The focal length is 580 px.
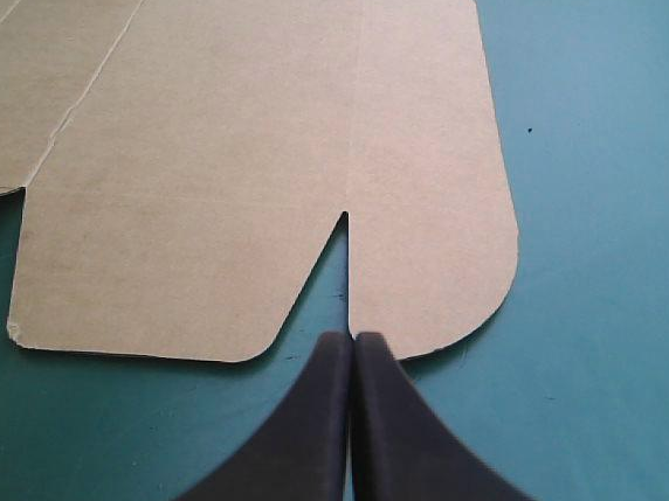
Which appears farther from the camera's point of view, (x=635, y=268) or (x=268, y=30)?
(x=268, y=30)

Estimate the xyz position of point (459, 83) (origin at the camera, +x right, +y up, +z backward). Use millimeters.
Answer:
(95, 127, -432)

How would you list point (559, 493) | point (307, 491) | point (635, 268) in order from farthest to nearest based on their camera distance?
1. point (635, 268)
2. point (559, 493)
3. point (307, 491)

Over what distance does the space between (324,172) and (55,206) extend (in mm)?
154

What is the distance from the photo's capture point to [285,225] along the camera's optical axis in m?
0.327

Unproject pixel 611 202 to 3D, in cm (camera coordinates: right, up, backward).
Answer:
(17.2, 3.0, -35.7)

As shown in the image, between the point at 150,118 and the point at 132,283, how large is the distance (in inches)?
5.26

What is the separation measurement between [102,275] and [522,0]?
43.4 centimetres

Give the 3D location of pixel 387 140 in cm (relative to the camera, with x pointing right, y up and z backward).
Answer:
(3.6, 7.4, -38.5)

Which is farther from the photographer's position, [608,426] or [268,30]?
[268,30]

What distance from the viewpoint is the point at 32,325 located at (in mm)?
277

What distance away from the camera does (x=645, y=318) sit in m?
0.304

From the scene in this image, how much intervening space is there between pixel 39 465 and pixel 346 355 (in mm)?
192

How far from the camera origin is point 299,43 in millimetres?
453

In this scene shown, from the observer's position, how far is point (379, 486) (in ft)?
0.229

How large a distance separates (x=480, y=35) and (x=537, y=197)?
191 mm

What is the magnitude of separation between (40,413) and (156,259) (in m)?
0.089

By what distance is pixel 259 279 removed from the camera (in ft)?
0.991

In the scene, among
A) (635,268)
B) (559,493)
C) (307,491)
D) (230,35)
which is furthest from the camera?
(230,35)

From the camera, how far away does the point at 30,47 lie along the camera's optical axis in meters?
0.420

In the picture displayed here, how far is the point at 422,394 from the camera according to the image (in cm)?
27.0

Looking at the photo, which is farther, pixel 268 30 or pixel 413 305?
pixel 268 30

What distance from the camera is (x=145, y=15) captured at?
45.8 cm
